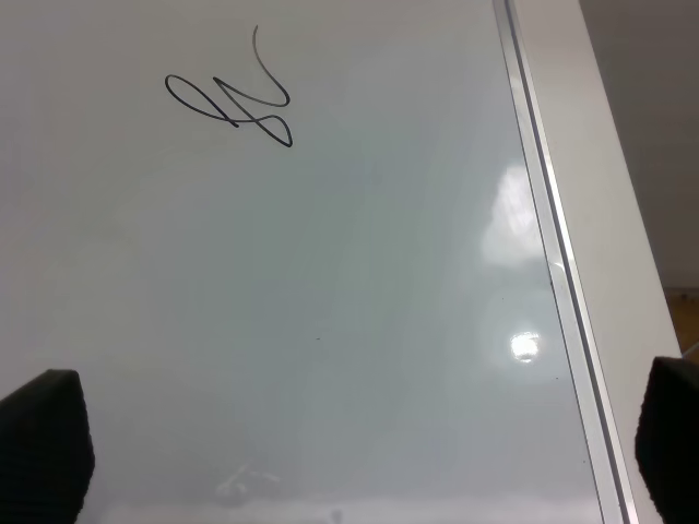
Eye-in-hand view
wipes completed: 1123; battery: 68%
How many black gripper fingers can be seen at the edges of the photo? Two black gripper fingers can be seen.
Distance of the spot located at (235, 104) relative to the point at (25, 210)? 16.3 centimeters
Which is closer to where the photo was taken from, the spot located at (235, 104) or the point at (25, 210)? The point at (25, 210)
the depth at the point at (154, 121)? 47.5 centimeters
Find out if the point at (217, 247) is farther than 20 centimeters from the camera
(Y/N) Y
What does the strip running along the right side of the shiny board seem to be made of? It seems to be made of metal, perhaps aluminium.
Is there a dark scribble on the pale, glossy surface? Yes, there is a dark looping scribble near the top of it.
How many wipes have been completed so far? 1123 wipes
